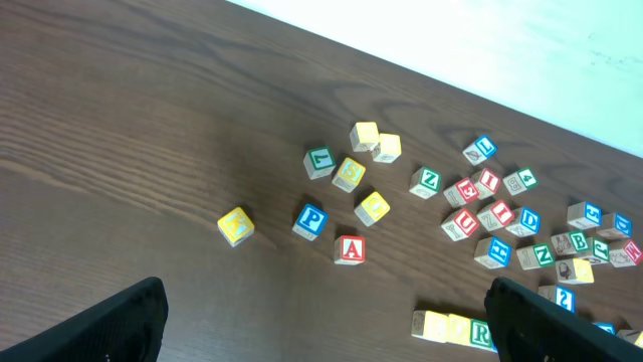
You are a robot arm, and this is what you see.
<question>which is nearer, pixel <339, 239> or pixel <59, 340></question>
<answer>pixel <59, 340></answer>
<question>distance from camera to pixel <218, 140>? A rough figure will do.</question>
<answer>0.43 meters</answer>
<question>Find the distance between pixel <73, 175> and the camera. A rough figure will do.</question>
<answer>0.37 meters</answer>
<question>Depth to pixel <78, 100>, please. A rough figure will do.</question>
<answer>0.40 meters</answer>
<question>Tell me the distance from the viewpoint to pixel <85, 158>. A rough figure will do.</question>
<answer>0.38 meters</answer>
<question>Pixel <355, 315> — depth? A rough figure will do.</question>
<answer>0.39 meters</answer>
